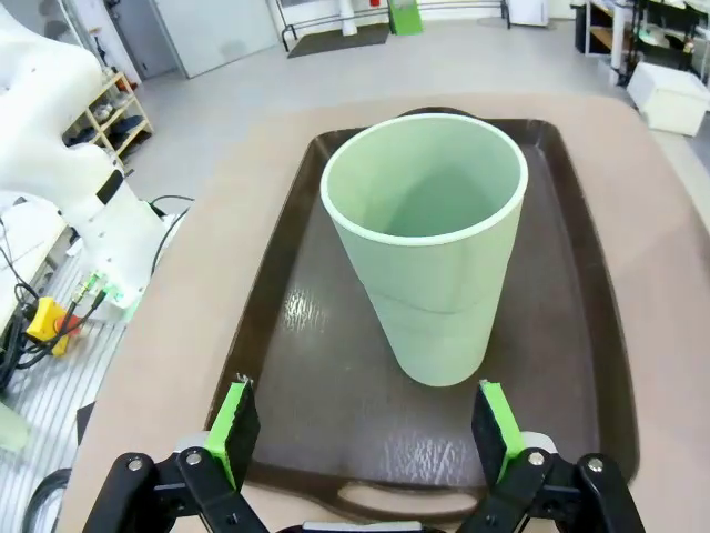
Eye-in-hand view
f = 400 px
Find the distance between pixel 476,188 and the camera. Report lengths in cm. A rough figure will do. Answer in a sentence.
Measured from the camera, pixel 476,188 is 20 cm away.
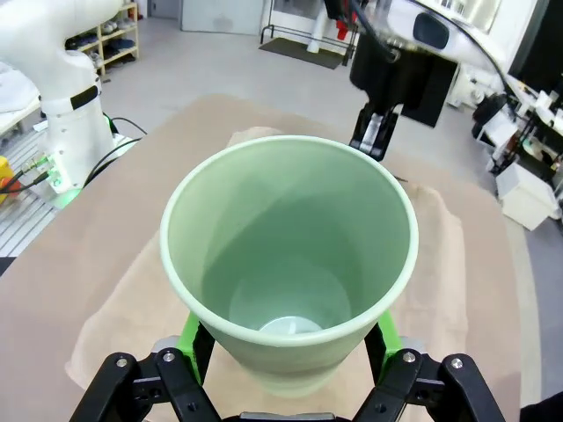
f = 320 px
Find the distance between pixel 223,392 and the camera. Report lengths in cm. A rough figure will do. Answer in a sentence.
Measured from the camera, pixel 223,392 is 23 cm away.
